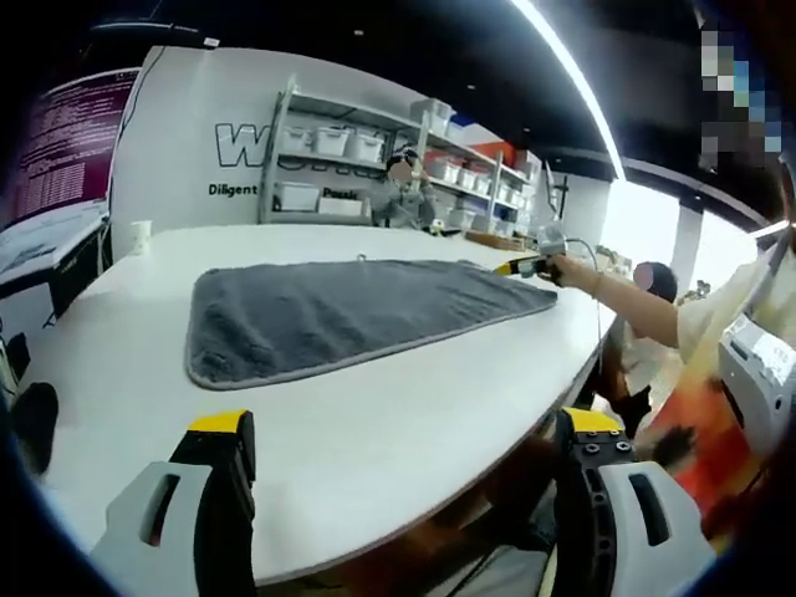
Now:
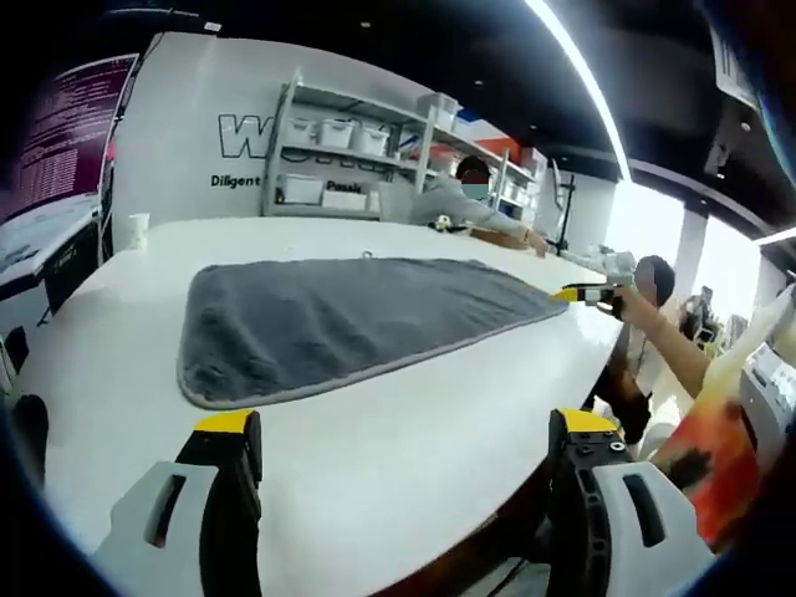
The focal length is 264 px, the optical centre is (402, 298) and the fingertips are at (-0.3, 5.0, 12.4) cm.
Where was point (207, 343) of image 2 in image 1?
[212, 334]
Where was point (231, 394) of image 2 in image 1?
[234, 376]
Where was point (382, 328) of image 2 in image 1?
[372, 321]
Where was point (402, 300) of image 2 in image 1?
[394, 297]
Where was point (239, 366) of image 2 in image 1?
[241, 353]
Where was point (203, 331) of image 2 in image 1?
[208, 324]
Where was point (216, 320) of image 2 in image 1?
[220, 315]
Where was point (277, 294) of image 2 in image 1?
[276, 292]
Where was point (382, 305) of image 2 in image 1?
[375, 302]
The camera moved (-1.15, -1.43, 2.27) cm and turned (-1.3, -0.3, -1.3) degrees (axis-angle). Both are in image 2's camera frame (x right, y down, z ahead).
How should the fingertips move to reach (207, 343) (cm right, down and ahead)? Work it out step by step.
Match in image 1: (212, 334)
Lens distortion: too large to triangulate
Estimated depth ≈ 19.2 cm
Right of the camera ≈ -18.1 cm
Down from the camera ≈ 4.2 cm
From the fingertips = (right, down, depth) - fingertips = (-18.1, 4.2, 19.2) - (-0.3, 5.0, 12.4) = (-17.8, -0.8, 6.8) cm
Would closing now pinch that exact spot? no
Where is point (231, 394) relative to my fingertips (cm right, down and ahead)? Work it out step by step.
Match in image 1: (234, 376)
Lens distortion: too large to triangulate
Estimated depth ≈ 15.5 cm
Right of the camera ≈ -12.6 cm
Down from the camera ≈ 7.1 cm
From the fingertips = (right, down, depth) - fingertips = (-12.6, 7.1, 15.5) - (-0.3, 5.0, 12.4) = (-12.3, 2.1, 3.1) cm
Would closing now pinch that exact spot? no
